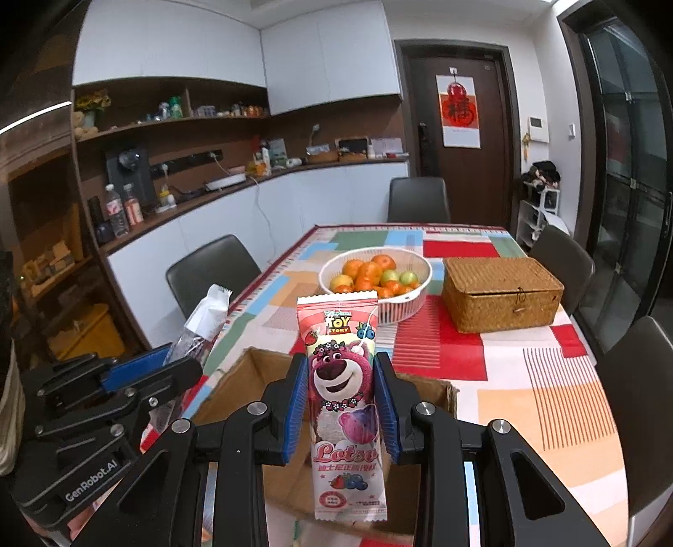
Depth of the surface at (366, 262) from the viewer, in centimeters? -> It's roughly 62.2 centimeters from the lens.
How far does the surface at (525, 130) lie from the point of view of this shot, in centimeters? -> Its depth is about 139.3 centimeters.
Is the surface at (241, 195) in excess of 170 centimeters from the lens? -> No.
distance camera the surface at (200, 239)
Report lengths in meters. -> It's 1.104 meters away.
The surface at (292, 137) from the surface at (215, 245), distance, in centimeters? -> My estimate is 161.5 centimeters.
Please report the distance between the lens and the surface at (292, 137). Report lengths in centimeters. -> Maybe 199.4 centimeters.
